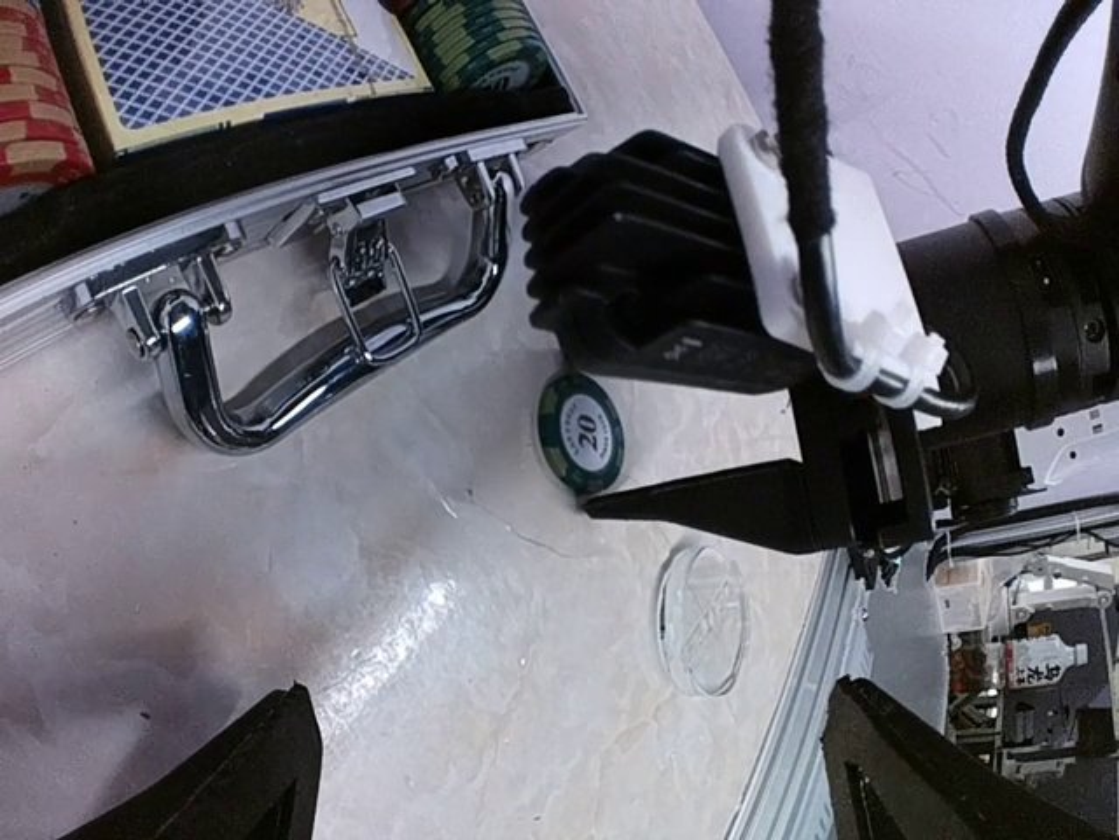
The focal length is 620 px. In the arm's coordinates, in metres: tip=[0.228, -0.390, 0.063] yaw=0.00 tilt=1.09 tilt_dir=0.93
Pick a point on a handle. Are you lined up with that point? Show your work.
Handle: at (305, 380)
Going straight down, the gripper lands at: (385, 697)
Error right in the picture: about -0.029 m
Error up in the picture: about 0.068 m
Picture right, in the arm's axes = (cos(yaw), sin(yaw)) = (cos(0.00), sin(0.00)) = (1.000, 0.000)
Picture up, in the arm's axes = (-sin(yaw), cos(yaw)) = (0.000, 1.000)
Move = error right * picture right + error up * picture up = -0.029 * (1.000, 0.000) + 0.068 * (0.000, 1.000) = (-0.029, 0.068) m
Goal = tip + move = (0.228, -0.390) + (-0.029, 0.068) = (0.199, -0.322) m
Distance to move = sqrt((-0.029)^2 + 0.068^2) = 0.074 m
Lined up (within 0.02 m)? 0.074 >= 0.02, so no
